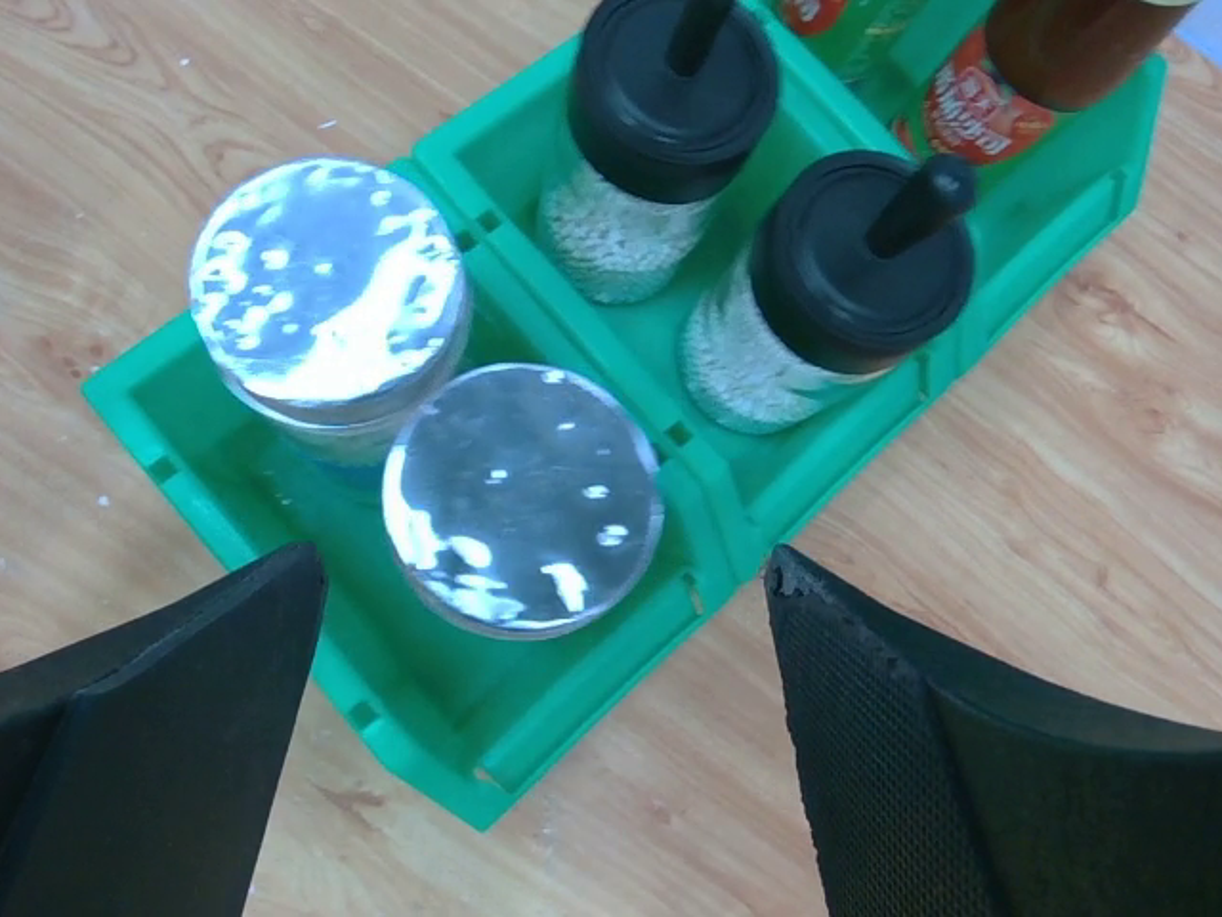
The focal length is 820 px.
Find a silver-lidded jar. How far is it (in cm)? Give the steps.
Position in the image: (325, 268)
Opposite edges: (212, 215), (446, 380)
Size in pixels = √((446 − 212)² + (380 − 215)²) = 286 px
Real size ≈ 5.9 cm
Depth = focal length × real size / size in pixels = 820 × 5.9 / 286 = 16.9 cm
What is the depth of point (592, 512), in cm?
16.7
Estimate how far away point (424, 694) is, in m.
0.298
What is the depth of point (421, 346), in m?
0.170
